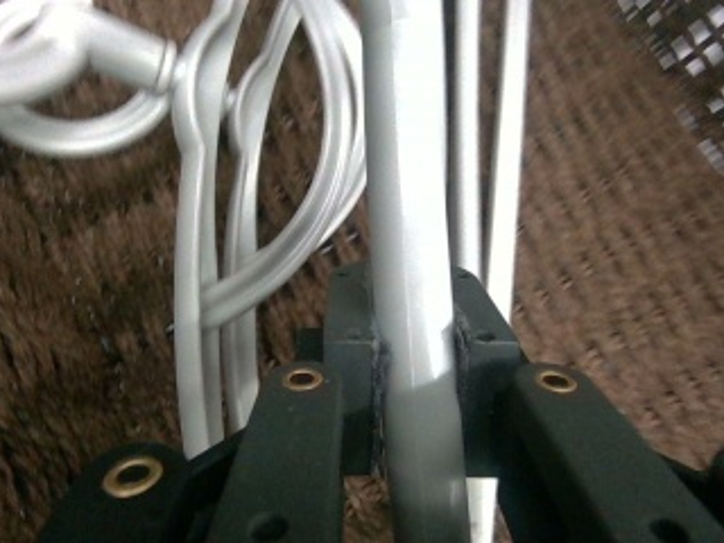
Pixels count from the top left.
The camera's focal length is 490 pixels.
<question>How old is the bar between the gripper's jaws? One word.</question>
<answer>Unknown</answer>
<question>which is deeper pixel (550, 166) or pixel (35, 245)</question>
<answer>Pixel (550, 166).</answer>
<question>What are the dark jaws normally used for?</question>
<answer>They are used for gripping and holding objects.</answer>
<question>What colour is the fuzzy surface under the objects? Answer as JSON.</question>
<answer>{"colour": "brown"}</answer>
<question>Under 12cm from the camera, pixel (308, 127)?</question>
<answer>No.</answer>
<question>Give the 3D distance separating the spot at (602, 227) and pixel (550, 166).</question>
<answer>3.1cm.</answer>
<question>How far away from the viewer does the spot at (602, 227) sit?</question>
<answer>19.3cm.</answer>
